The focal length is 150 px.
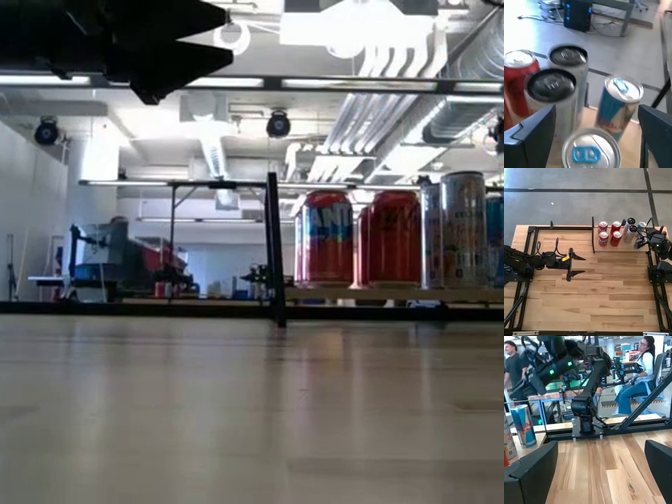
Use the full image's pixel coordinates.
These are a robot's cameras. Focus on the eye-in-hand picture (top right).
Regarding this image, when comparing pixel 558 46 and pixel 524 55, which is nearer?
pixel 558 46

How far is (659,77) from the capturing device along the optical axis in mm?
2100

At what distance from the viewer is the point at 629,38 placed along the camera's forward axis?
295.7 centimetres

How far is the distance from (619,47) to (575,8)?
1.065m

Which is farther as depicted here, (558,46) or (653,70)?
(653,70)

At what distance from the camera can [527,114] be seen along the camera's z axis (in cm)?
29.1

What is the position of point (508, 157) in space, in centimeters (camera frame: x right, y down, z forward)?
(-2.6, 2.4, 4.9)

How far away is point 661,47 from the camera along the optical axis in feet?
9.271

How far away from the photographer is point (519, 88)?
24.3cm

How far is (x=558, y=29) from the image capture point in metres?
2.838

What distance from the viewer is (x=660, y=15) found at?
4224 millimetres

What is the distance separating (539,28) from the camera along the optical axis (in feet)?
9.114

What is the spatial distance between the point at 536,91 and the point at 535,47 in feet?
7.624

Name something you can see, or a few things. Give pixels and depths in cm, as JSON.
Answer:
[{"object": "blue-and-silver can", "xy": [621, 95], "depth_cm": 19.1}]

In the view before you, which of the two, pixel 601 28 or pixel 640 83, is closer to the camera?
pixel 640 83

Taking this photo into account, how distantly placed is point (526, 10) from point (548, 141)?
399.0 cm

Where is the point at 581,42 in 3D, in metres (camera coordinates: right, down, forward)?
(-0.116, -0.701, 2.573)

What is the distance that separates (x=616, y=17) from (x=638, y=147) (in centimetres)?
329.3
